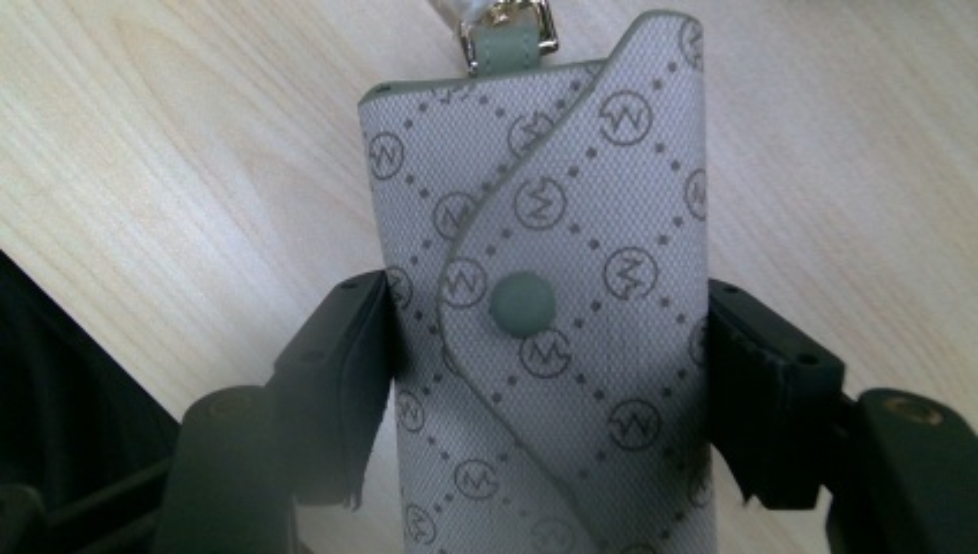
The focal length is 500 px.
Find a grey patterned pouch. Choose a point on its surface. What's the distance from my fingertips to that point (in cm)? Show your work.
Where the fingertips would meet: at (527, 315), depth: about 11.2 cm
Grey patterned pouch: at (538, 176), depth: about 7.5 cm
Forward = object depth - fingertip depth = 7.5 - 11.2 = -3.7 cm
Right of the fingertips: about -0.1 cm
Down from the fingertips: about -2.3 cm
Straight-line distance = sqrt(forward^2 + right^2 + down^2) = sqrt((-3.7)^2 + (-0.1)^2 + (-2.3)^2) = 4.4 cm
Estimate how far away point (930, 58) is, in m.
0.10
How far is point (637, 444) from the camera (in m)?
0.08
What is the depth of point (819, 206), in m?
0.11
